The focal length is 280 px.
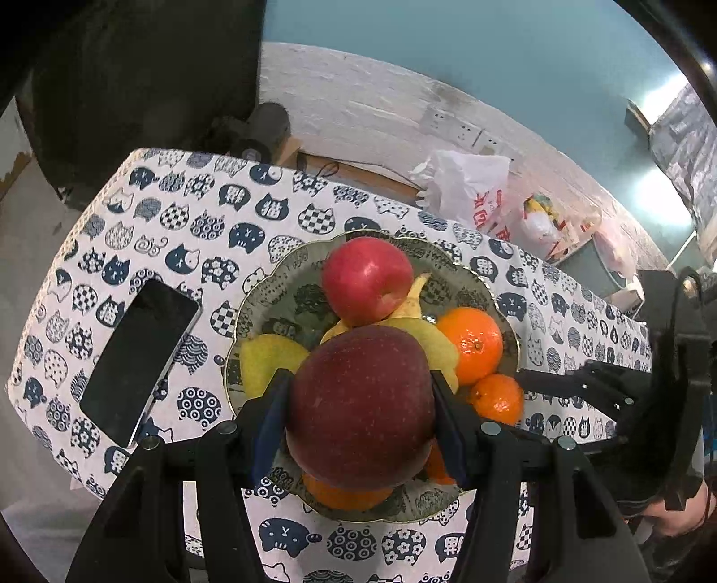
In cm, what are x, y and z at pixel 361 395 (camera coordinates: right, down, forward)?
(0.2, 2.8, 8.0)

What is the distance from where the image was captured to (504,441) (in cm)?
6.5

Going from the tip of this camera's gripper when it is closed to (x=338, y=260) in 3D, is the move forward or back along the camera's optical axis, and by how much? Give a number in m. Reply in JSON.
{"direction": "forward", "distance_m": 0.073}

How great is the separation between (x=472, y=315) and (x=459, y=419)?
0.481 ft

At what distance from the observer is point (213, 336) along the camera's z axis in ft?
0.74

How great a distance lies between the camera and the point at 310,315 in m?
0.26

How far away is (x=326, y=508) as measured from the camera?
5.52 inches

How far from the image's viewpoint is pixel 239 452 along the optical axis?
0.218ft

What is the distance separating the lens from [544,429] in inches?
9.24

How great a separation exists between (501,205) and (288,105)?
0.70 metres

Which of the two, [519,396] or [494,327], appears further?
[494,327]

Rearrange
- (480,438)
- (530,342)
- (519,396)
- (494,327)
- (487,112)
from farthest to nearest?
(487,112) → (530,342) → (494,327) → (519,396) → (480,438)

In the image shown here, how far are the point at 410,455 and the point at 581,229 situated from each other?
99.5 centimetres

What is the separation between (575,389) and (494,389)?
0.07 metres

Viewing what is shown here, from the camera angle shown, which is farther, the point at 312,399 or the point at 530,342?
the point at 530,342

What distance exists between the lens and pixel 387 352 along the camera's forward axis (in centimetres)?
9.0

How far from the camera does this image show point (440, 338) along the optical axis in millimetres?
166

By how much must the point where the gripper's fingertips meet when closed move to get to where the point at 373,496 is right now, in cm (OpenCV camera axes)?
(1.1, 8.6, 1.0)

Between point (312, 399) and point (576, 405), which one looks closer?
point (312, 399)

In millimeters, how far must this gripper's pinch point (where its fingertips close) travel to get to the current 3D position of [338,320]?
130

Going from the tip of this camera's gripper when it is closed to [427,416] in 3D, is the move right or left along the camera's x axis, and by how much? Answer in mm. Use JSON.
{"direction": "right", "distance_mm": 25}

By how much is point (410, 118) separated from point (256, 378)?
0.77 meters

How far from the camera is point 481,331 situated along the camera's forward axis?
8.03 inches

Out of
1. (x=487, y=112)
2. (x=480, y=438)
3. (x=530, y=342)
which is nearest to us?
(x=480, y=438)

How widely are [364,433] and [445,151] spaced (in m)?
0.70

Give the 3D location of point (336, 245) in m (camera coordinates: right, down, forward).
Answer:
(-0.019, -0.054, 0.254)

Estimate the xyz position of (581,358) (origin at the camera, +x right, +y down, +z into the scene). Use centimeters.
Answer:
(34.0, 8.4, 30.7)
